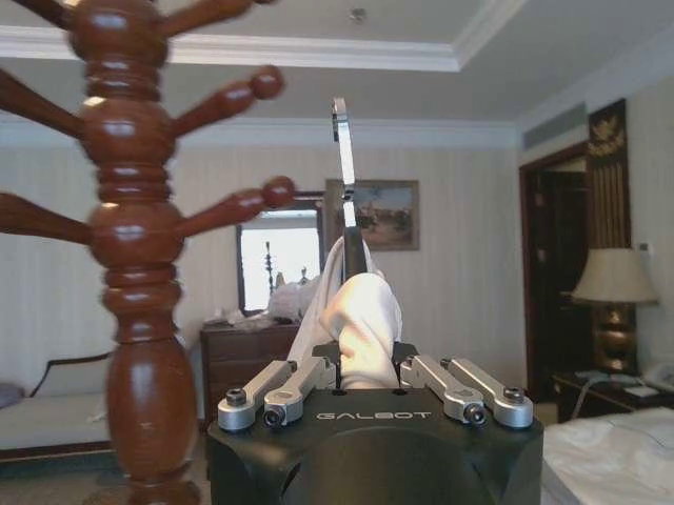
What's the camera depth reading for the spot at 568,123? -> approximately 3.14 meters
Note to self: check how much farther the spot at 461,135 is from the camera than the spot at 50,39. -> approximately 1.46 meters
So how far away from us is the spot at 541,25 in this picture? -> approximately 2.18 meters
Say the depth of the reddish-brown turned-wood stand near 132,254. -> approximately 0.36 meters
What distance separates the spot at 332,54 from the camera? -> approximately 2.51 meters
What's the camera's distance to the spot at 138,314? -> approximately 0.37 meters
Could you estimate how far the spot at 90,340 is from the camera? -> approximately 3.24 meters
